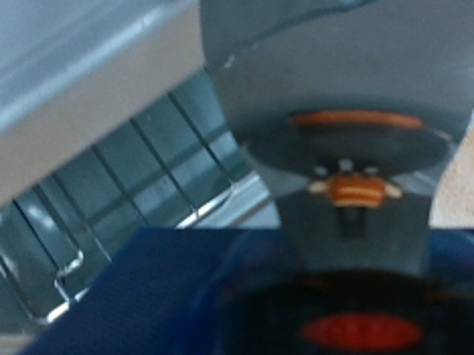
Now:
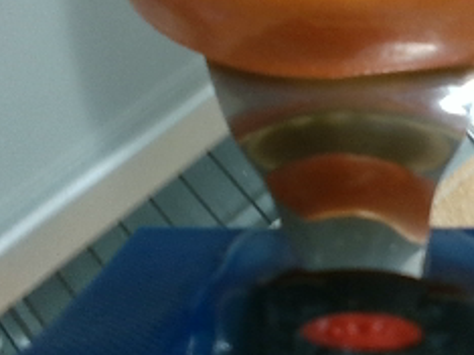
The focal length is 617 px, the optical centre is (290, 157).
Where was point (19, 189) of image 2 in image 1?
[75, 11]
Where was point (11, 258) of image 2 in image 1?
[60, 104]
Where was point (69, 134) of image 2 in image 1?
out of view
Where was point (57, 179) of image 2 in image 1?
[128, 3]
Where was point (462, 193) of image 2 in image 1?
out of view
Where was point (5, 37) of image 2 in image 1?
out of view
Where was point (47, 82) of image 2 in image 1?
out of view
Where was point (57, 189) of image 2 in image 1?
[127, 18]
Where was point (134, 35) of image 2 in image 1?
out of view
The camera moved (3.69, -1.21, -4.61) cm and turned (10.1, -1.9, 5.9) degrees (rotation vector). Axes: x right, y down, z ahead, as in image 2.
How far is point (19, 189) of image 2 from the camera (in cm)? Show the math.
In image 1: (75, 11)
Lens distortion: small
Without the rotation = (75, 11) rotated by (-10.1, 1.9, -5.9) degrees = (94, 144)
Shift in x = 94 - 19 = 75 px
Pixels from centre = 94 - 290 = -196 px
Depth = (focal length · move right - pixels from centre · move ahead) / shift = (617 · 3.69 - (-196) · (-4.61)) / 75 = (2276.73 - 903.56) / 75 = 1373.17 / 75 = 18.3 cm
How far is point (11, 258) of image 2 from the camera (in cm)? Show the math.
In image 1: (60, 104)
Lens distortion: small
Without the rotation = (60, 104) rotated by (-10.1, 1.9, -5.9) degrees = (84, 236)
Shift in x = 84 - 11 = 73 px
Pixels from centre = 84 - 290 = -206 px
Depth = (focal length · move right - pixels from centre · move ahead) / shift = (617 · 3.69 - (-206) · (-4.61)) / 73 = (2276.73 - 949.66) / 73 = 1327.07 / 73 = 18.2 cm
